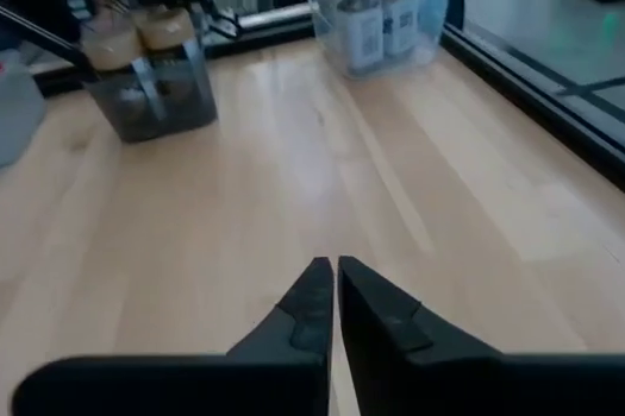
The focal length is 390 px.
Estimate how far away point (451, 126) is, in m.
0.379
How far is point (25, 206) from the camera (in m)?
0.400
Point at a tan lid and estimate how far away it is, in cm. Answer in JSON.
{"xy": [167, 30], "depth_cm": 40.5}
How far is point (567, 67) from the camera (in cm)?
214.8
